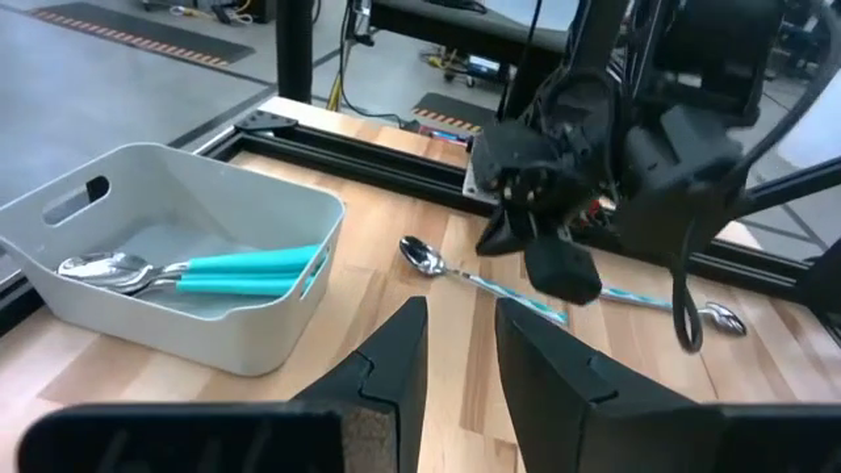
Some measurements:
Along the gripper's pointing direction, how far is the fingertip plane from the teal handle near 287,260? 22.3 centimeters from the fingertips.
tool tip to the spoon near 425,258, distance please That's about 32.0 centimeters.
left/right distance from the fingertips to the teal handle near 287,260 Just about 12.3 centimeters to the left.
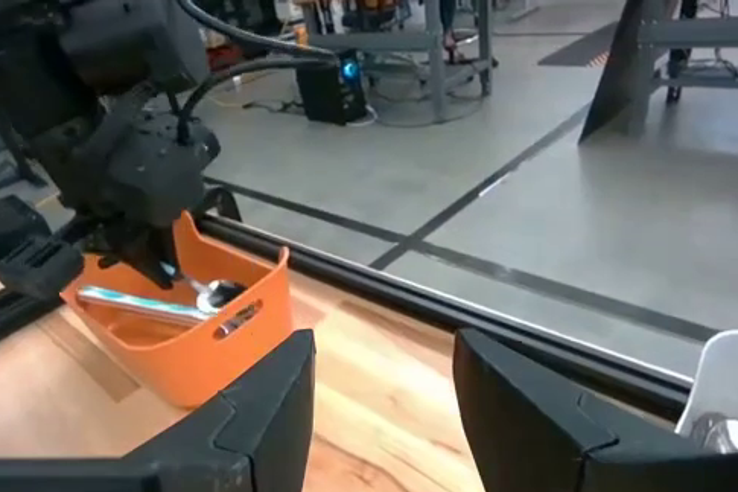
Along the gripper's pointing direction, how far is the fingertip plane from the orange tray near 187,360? 20.4 centimeters from the fingertips.
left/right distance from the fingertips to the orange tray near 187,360 Just about 12.2 centimeters to the left.
